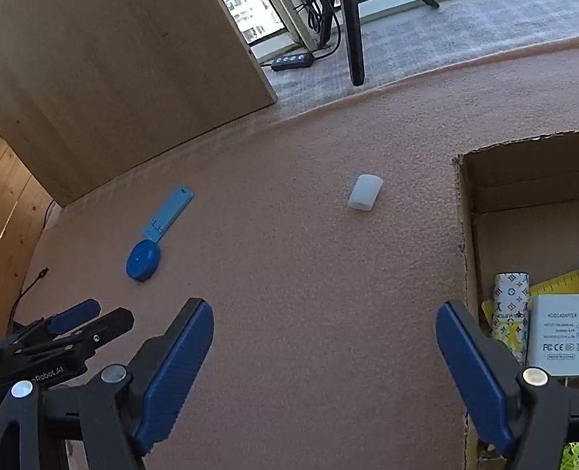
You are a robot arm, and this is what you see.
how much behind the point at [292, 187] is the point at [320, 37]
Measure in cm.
10.5 cm

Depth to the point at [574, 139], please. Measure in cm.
15.3 cm

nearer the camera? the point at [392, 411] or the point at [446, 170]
The point at [392, 411]

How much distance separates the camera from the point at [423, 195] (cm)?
26.1 cm

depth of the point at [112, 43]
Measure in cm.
38.2 cm

